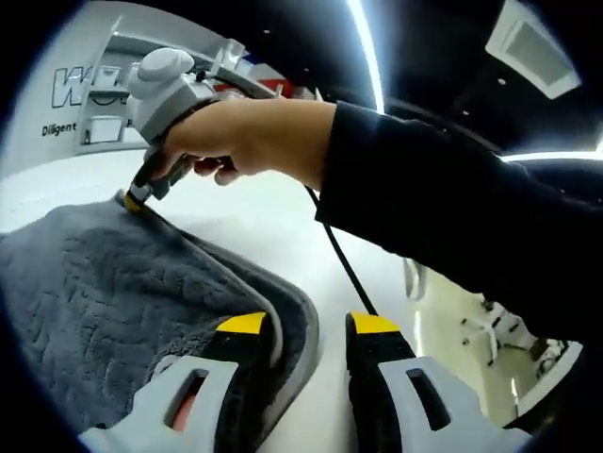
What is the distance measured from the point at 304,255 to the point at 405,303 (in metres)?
0.143

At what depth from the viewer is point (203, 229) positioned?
239 millimetres

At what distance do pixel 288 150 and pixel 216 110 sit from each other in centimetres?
6.4

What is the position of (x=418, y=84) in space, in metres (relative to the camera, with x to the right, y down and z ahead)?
(2.128, -2.641, 2.601)

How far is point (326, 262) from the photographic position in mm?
254

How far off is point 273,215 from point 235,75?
281.3cm

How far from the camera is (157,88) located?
9.9cm

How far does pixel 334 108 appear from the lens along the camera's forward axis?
126mm

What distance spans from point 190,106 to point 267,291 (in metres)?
0.156

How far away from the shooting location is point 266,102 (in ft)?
0.413

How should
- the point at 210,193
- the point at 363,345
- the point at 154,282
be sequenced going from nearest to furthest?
the point at 363,345
the point at 154,282
the point at 210,193

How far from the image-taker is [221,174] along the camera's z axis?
18.9 cm

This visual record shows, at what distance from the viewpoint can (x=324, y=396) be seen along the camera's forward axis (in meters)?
0.091

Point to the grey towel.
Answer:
(104, 293)

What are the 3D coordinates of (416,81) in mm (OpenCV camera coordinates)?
(2055, -2644, 2539)

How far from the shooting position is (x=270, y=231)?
0.965ft

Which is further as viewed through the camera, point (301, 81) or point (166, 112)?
point (301, 81)

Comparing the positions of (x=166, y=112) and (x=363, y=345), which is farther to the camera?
(x=166, y=112)
